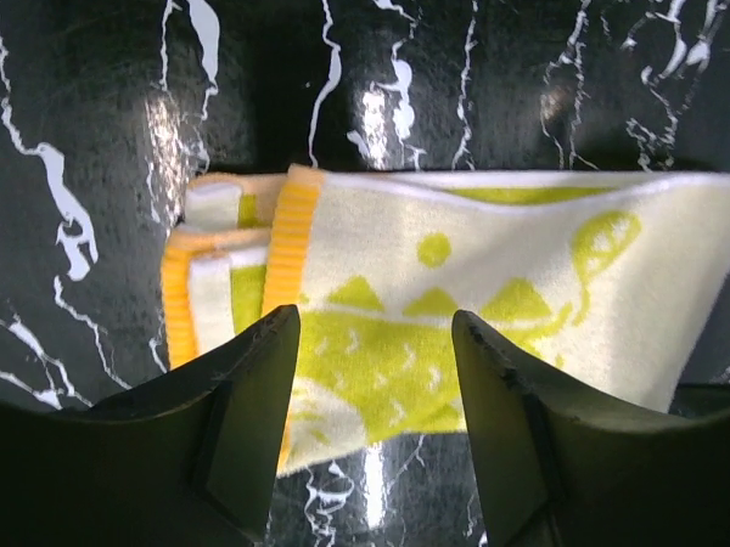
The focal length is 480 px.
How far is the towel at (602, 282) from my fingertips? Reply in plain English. Estimated at 0.123 m.
